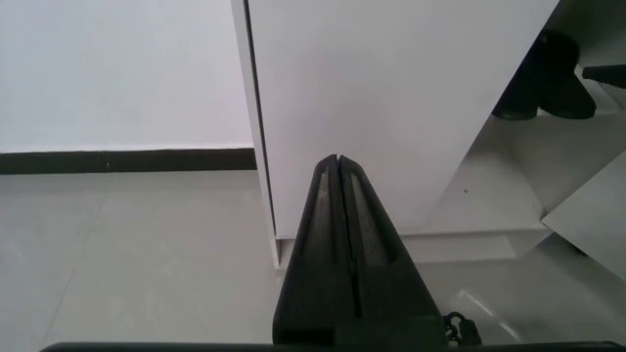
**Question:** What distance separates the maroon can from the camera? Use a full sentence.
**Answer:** There isn't a maroon can in this view.

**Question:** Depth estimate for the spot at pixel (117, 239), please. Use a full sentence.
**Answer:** The z-distance from the camera to the spot at pixel (117, 239) is 58.4cm.

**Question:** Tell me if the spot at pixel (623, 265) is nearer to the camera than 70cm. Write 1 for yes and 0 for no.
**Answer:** 1

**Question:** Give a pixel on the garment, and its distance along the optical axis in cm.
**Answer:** I can't spot any garment.

